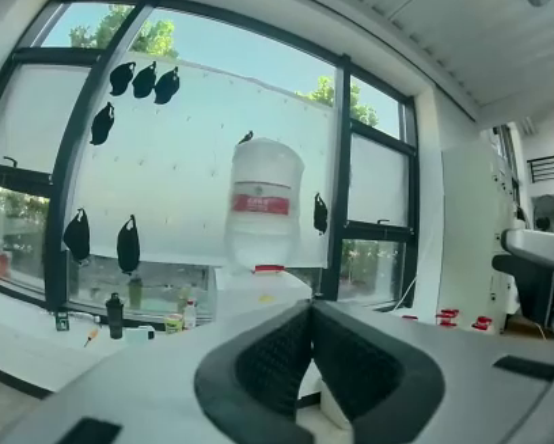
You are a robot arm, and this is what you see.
The distance from the camera to pixel x=291, y=105 is 138.5 cm.
Comparing how far pixel x=450, y=163 and pixel x=155, y=185 are from the camera, the nearer is pixel x=155, y=185.
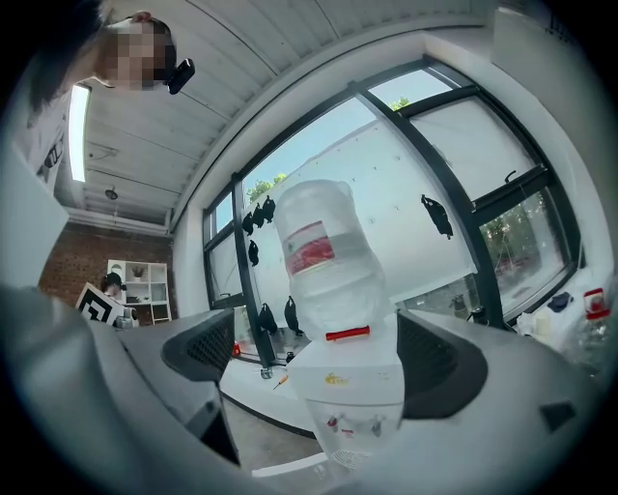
The distance from the camera to pixel x=291, y=159 is 137.0 cm.
Comparing how far pixel x=215, y=203 and pixel x=227, y=276 are from the camera, the nearer is pixel x=227, y=276.
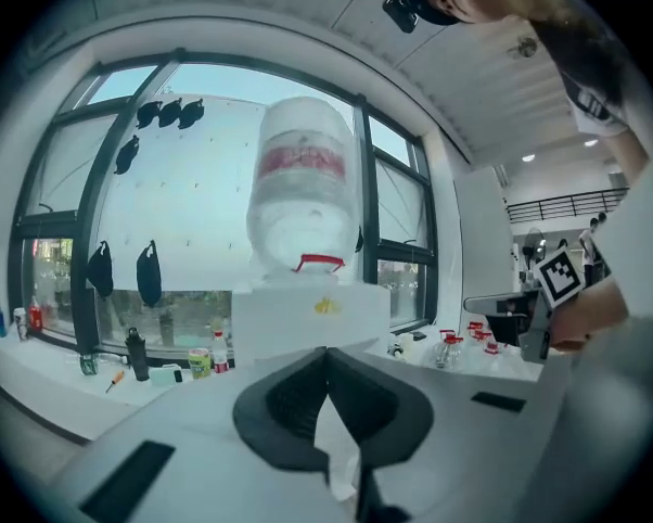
The distance from the camera to pixel x=424, y=343 is 104.2 cm.
Comparing how far pixel x=199, y=263 and pixel x=445, y=188 are from the camera, the nearer is pixel x=199, y=263.
